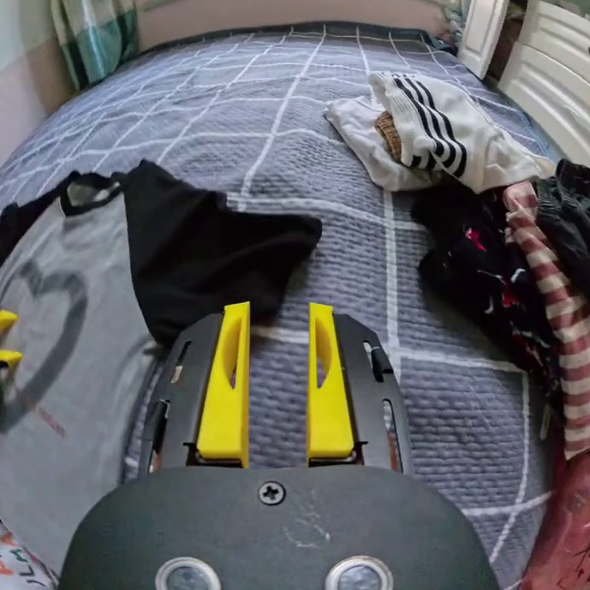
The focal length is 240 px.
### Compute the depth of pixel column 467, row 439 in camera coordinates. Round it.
I'd say 18 centimeters.

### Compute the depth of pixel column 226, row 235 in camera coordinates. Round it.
I'd say 27 centimeters.

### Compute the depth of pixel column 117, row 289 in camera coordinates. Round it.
I'd say 25 centimeters.

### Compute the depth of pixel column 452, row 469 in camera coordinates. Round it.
I'd say 17 centimeters.

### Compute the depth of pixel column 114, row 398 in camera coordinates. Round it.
I'd say 20 centimeters.

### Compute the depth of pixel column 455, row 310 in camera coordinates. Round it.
I'd say 24 centimeters.

